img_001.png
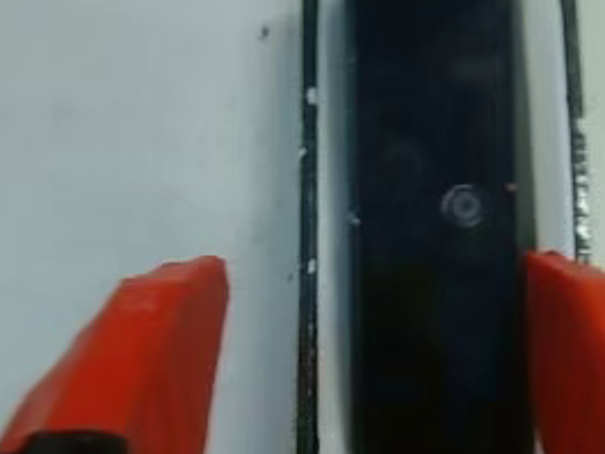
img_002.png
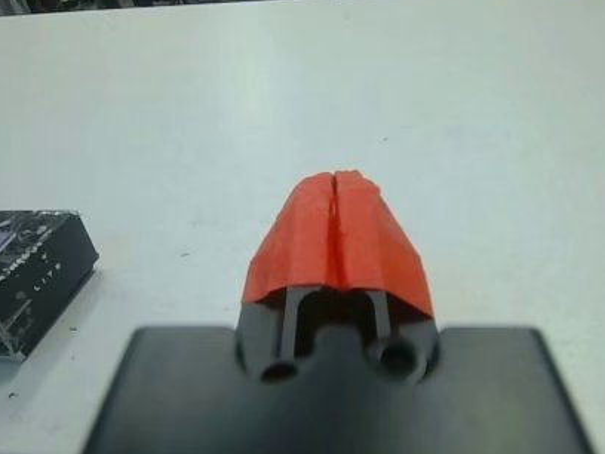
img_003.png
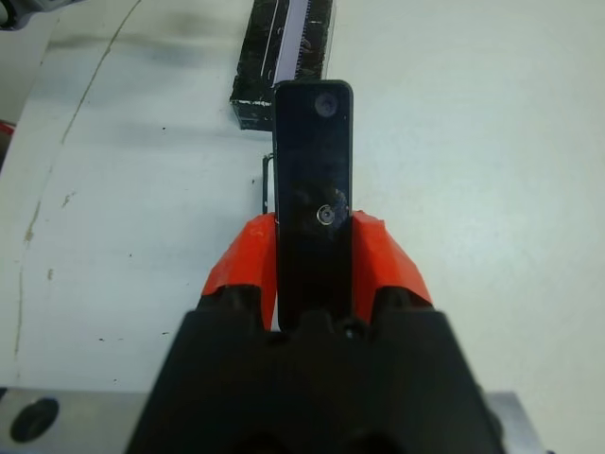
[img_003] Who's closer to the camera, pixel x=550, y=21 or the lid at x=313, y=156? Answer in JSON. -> {"value": "lid at x=313, y=156"}
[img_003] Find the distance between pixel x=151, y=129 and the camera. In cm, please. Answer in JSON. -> {"value_cm": 19.3}
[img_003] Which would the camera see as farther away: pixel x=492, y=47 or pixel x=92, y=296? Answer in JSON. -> {"value": "pixel x=492, y=47"}
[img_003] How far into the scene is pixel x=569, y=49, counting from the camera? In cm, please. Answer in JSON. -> {"value_cm": 20.3}
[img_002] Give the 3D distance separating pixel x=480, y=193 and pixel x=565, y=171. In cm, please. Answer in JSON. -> {"value_cm": 5.0}
